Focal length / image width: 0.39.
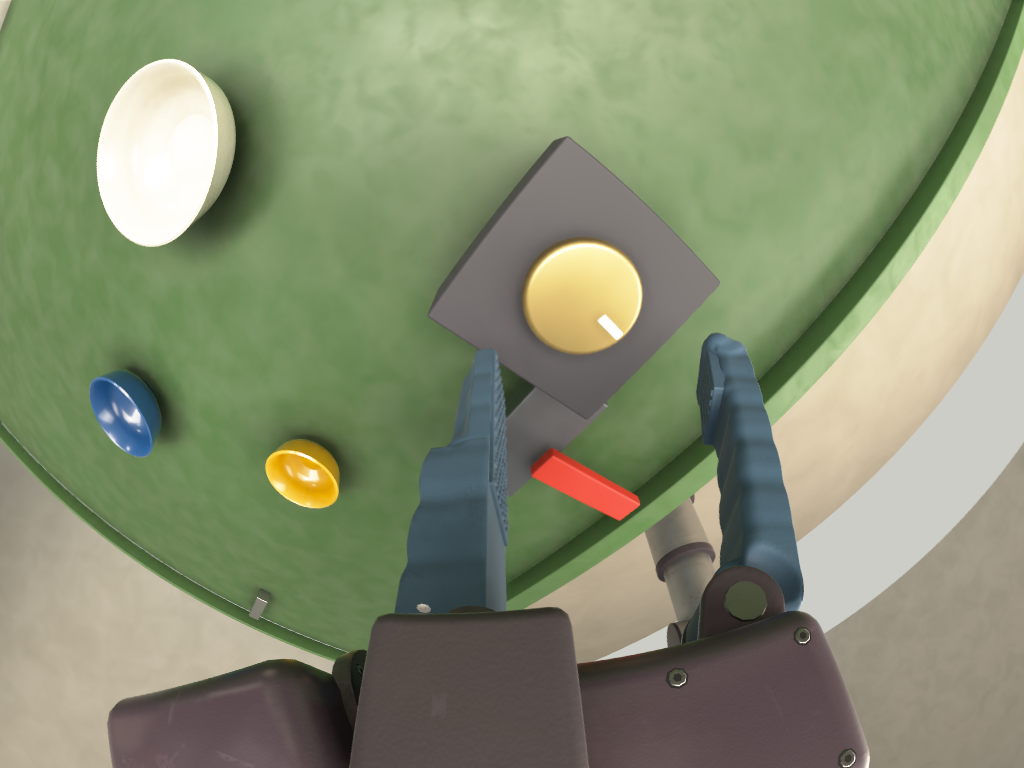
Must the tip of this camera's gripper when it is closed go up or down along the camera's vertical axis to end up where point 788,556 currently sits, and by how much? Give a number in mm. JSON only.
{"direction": "down", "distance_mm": 47}

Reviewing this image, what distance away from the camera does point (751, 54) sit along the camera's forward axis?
0.195m

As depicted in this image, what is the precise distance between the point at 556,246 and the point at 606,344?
66 mm

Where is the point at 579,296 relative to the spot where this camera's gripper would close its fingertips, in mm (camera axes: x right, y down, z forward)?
(42, -45, 13)

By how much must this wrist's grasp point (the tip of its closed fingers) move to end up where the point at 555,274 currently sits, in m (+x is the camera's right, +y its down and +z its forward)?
(0.029, -0.056, 0.006)

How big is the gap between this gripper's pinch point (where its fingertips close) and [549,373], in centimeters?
5.8

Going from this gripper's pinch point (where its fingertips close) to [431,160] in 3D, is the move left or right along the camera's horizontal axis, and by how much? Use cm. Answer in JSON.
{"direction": "left", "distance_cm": 5.1}

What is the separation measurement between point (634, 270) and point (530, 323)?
66 mm

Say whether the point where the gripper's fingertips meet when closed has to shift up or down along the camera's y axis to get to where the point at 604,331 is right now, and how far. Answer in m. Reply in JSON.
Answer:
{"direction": "up", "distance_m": 0.027}

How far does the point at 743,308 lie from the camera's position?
0.311m

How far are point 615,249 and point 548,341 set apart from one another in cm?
6.5

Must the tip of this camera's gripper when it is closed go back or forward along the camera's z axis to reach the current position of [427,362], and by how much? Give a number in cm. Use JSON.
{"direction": "forward", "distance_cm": 12.8}

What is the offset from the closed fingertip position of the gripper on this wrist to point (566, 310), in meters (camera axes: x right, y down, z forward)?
(0.036, -0.038, 0.017)

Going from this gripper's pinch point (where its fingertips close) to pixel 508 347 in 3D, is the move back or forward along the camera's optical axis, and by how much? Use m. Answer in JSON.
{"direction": "forward", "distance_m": 0.039}

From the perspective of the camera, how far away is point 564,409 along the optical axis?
1.033ft

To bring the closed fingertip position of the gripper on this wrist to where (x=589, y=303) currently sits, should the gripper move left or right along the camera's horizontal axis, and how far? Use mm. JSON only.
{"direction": "right", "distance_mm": 48}

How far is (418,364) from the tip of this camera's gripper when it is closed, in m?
0.148

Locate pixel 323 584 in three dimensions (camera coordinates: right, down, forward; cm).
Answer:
(-29.6, 31.5, 53.0)

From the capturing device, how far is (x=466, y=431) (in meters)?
0.142

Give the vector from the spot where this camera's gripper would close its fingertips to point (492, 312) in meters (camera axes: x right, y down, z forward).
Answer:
(-0.006, -0.038, 0.027)
